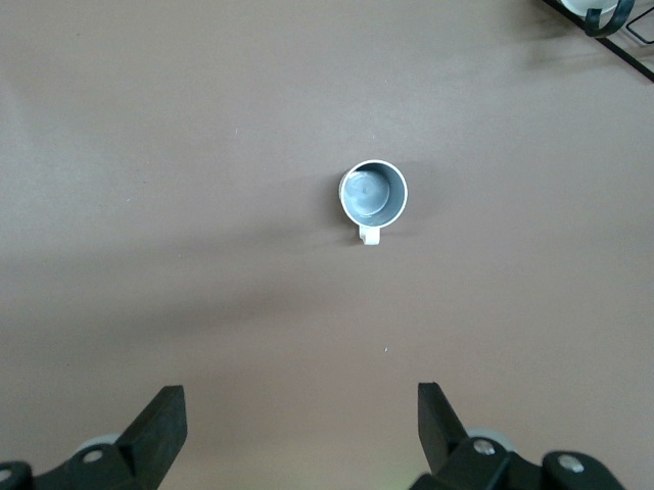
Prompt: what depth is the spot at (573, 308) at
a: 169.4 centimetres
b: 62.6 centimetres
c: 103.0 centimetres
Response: b

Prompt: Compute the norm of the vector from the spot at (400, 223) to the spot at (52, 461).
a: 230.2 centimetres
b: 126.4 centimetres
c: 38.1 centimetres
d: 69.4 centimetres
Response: d

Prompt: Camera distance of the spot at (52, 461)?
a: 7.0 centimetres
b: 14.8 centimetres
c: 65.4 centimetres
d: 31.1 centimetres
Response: c

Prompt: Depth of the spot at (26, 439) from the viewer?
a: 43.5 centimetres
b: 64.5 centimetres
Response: b

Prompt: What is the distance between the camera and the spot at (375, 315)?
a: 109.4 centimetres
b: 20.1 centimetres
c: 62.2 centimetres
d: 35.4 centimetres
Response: c

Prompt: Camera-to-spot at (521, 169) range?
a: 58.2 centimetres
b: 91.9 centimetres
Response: a

